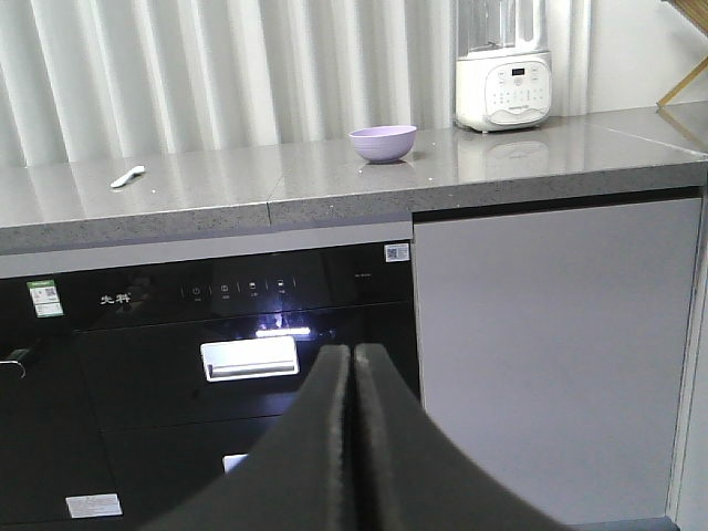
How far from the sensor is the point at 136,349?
96.5cm

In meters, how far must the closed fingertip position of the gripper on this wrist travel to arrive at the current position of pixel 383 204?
0.771

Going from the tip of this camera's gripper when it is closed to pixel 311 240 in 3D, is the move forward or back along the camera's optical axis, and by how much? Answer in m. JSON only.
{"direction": "forward", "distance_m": 0.793}

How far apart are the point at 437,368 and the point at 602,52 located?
95.2cm

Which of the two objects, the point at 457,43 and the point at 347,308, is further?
the point at 457,43

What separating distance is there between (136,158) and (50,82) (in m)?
0.304

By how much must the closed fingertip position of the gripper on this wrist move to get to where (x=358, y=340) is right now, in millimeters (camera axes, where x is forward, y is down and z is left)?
(861, 134, -9)

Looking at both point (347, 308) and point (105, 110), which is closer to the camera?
point (347, 308)

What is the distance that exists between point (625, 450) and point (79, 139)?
1499mm

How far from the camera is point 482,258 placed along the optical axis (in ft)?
3.054

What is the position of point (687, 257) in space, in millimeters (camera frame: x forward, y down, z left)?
(915, 14, -548)

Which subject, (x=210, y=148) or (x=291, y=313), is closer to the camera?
(x=291, y=313)

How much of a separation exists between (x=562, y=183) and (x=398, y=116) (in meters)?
0.687

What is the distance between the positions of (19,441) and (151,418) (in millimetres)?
252

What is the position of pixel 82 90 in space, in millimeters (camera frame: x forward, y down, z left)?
(1480, -423, 724)

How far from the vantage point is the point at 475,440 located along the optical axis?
3.527 feet

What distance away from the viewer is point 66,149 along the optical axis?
1496 mm

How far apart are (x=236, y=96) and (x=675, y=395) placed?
121.8 cm

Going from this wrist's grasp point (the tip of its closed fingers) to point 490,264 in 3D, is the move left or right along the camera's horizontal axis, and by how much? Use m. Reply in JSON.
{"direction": "right", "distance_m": 0.232}

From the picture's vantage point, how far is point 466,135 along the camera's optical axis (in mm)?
1348

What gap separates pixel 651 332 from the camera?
96.6 centimetres

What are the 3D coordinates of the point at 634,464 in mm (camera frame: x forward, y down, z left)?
(1070, 415, -539)

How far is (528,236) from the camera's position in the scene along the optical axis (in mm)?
918

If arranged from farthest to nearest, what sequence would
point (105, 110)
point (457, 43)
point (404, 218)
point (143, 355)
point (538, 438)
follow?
point (105, 110) → point (457, 43) → point (538, 438) → point (143, 355) → point (404, 218)

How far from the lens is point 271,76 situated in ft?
4.698

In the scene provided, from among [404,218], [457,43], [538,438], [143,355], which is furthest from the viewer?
[457,43]

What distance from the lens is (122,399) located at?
1009 mm
